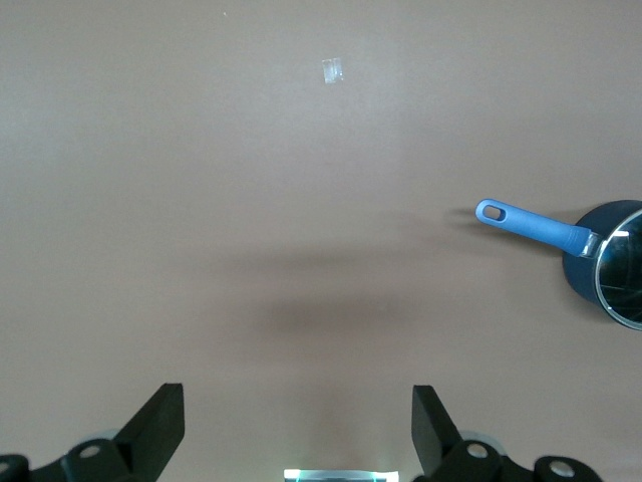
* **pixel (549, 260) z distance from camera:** 0.571 m.
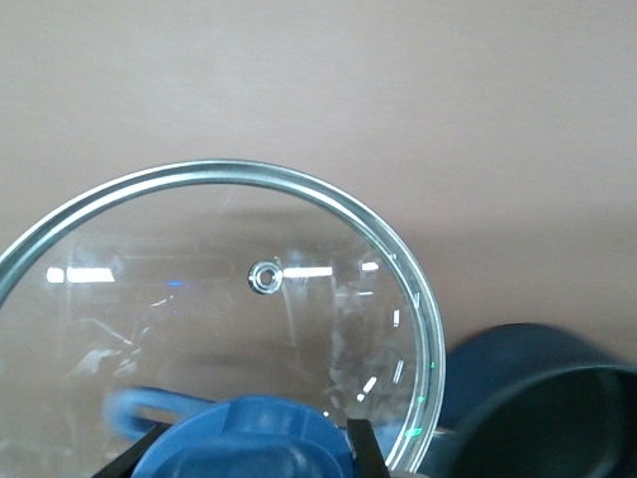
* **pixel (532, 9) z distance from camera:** 0.312 m.
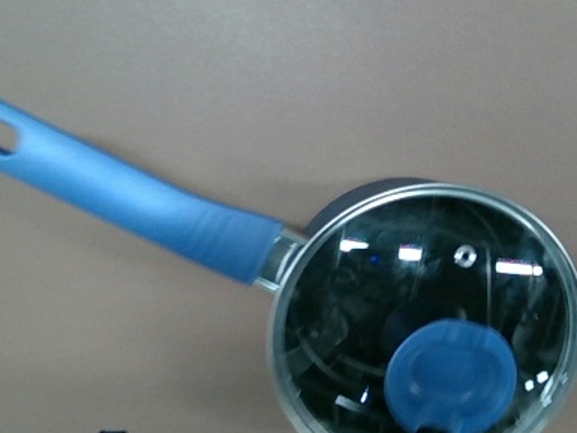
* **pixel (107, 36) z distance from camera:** 0.359 m.
